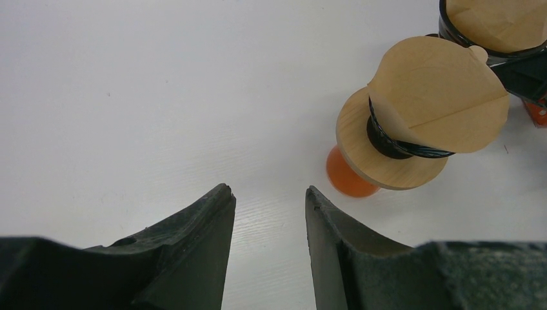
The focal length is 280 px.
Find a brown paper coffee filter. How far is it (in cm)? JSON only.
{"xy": [439, 96], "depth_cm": 21.6}
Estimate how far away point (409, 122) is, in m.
0.206
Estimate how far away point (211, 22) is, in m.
0.505
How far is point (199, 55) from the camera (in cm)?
47.9
